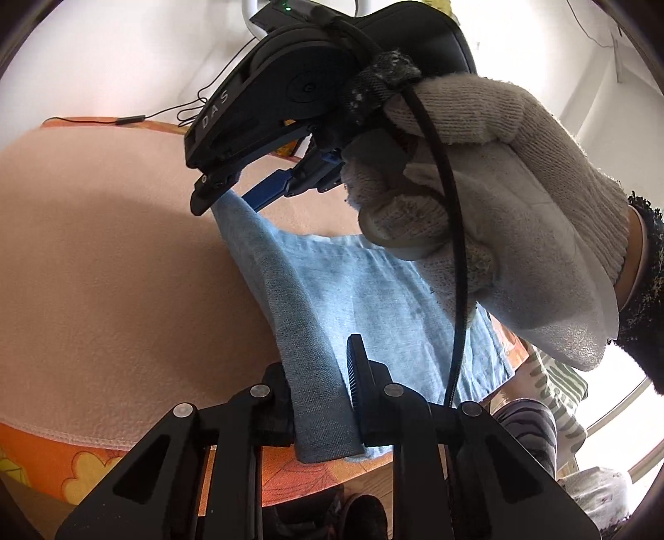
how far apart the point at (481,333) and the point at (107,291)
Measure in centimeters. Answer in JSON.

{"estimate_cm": 45.2}

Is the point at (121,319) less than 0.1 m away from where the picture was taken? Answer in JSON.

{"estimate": false}

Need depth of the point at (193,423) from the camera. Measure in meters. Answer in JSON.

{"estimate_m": 0.063}

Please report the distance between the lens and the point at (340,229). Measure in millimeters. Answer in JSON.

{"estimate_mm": 392}

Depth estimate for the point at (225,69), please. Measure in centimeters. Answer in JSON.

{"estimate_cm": 36.4}

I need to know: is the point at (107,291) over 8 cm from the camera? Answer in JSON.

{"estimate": true}

